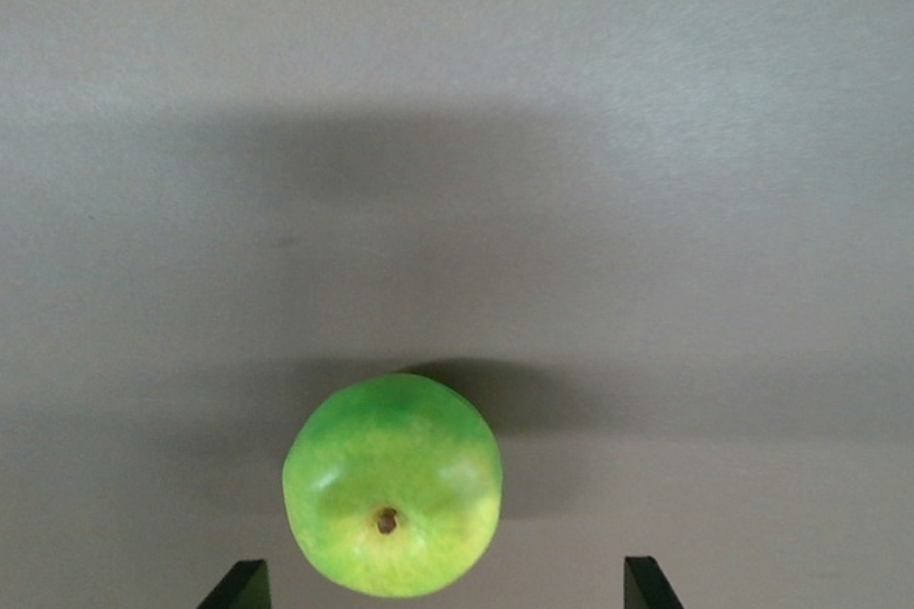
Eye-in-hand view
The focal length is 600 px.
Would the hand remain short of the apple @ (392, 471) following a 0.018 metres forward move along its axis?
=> Yes
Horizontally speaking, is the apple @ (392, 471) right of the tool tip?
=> No
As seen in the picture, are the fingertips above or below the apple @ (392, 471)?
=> Below
